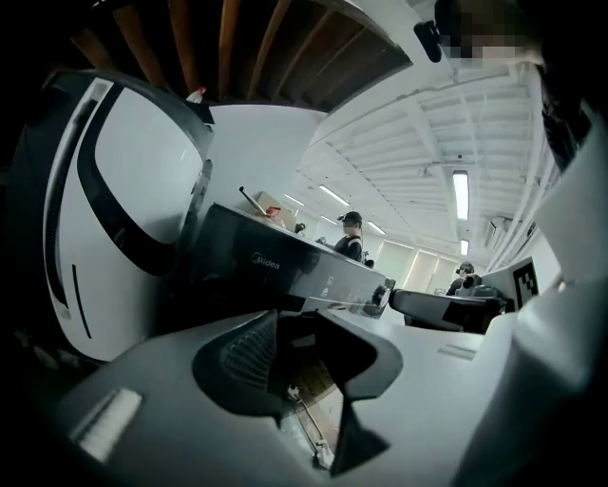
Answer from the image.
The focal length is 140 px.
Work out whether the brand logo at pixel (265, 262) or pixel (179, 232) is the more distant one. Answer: It's pixel (179, 232).
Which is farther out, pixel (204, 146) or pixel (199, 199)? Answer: Pixel (199, 199), it's more distant.
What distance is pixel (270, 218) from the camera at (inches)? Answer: I'd estimate 40.0 inches.
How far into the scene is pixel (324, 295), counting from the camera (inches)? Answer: It's roughly 10.8 inches from the lens.
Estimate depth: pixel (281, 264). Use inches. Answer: About 8.8 inches.
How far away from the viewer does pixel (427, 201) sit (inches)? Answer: Roughly 98.4 inches from the viewpoint.
